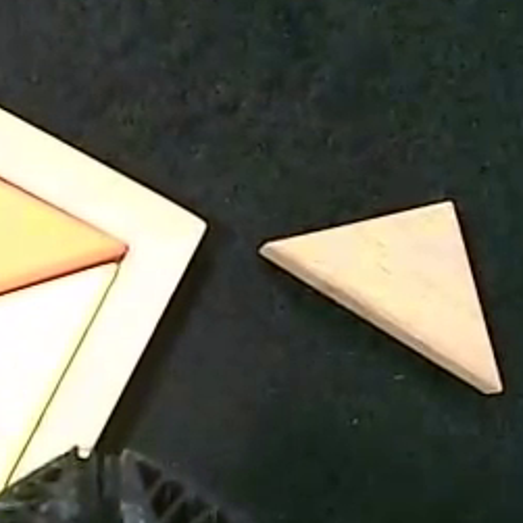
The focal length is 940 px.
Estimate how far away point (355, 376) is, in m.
0.172
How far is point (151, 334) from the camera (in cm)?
16.4
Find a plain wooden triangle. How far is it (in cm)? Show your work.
Position in the image: (401, 269)
Edge pixels: (377, 325), (452, 204)
Size in the image = √((452 − 377)² + (325 − 204)²) = 142 px
Physical size ≈ 2.5 cm
Depth = focal length × physical size ÷ size in the image = 940 × 2.5 ÷ 142 = 16.5 cm
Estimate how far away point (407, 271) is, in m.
0.168
